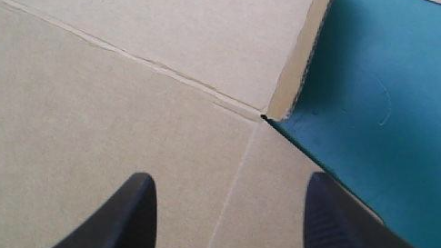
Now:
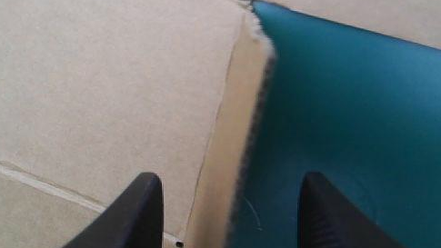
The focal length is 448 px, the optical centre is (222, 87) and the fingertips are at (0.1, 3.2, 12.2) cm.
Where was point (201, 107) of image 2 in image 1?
[288, 32]
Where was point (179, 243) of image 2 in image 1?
[263, 115]
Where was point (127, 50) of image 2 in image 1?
out of view
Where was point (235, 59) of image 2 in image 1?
[315, 0]
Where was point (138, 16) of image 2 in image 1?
out of view
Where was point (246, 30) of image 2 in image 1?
out of view
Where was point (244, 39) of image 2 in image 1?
out of view
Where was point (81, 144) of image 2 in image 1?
[208, 53]
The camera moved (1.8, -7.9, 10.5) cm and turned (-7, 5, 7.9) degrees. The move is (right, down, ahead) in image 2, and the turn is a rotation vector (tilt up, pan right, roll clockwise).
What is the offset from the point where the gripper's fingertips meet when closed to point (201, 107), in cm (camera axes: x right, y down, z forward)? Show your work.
In image 1: (288, 32)
Lens distortion: small
Without the rotation = (288, 32) rotated by (7, -5, -7.9) degrees = (238, -30)
Shift in y = -30 - 107 = -137 px
Pixels from centre = -30 - 87 = -117 px
Depth = (focal length * move down - pixels from centre * move ahead) / shift = (448 * (-7.9) - (-117) * 10.5) / (-137) = (-3539.2 - (-1228.5)) / (-137) = -2310.7 / (-137) = 16.9 cm
Right of the camera = (x - centre x) * depth / focal length = (201 - 222) * 16.9 / 448 = -0.8 cm
Down from the camera = (y - centre y) * depth / focal length = (107 - 87) * 16.9 / 448 = 0.8 cm
From the fingertips = (right, down, depth) - fingertips = (-0.8, 0.8, 16.9) - (0.1, 3.2, 12.2) = (-0.9, -2.4, 4.7) cm
Between the fingers? no
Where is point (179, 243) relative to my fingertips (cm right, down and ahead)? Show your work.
In image 1: (263, 115)
Lens distortion: small
Without the rotation = (263, 115) rotated by (7, -5, -7.9) degrees = (224, 57)
Shift in y = 57 - 243 = -186 px
Pixels from centre = 57 - 87 = -30 px
Depth = (focal length * move down - pixels from centre * move ahead) / shift = (448 * (-7.9) - (-30) * 10.5) / (-186) = (-3539.2 - (-315)) / (-186) = -3224.2 / (-186) = 17.3 cm
Right of the camera = (x - centre x) * depth / focal length = (179 - 222) * 17.3 / 448 = -1.7 cm
Down from the camera = (y - centre y) * depth / focal length = (243 - 87) * 17.3 / 448 = 6.0 cm
From the fingertips = (right, down, depth) - fingertips = (-1.7, 6.0, 17.3) - (0.1, 3.2, 12.2) = (-1.8, 2.8, 5.1) cm
Between the fingers? no
